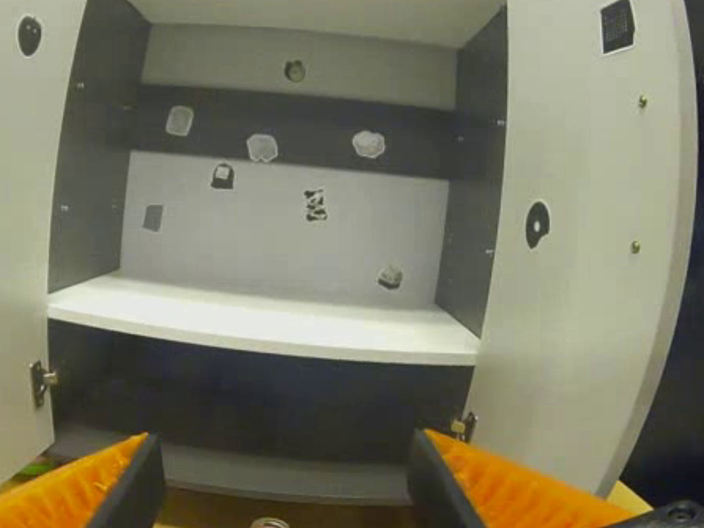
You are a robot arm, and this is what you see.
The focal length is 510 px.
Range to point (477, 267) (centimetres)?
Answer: 57.1 centimetres.
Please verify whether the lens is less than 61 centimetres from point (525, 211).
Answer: Yes.
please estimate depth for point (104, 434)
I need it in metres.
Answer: 0.500 metres.
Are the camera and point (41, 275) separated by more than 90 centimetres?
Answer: No.
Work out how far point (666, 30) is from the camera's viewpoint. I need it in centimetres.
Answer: 20.8 centimetres.
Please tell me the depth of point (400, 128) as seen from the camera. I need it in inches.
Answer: 28.3 inches.
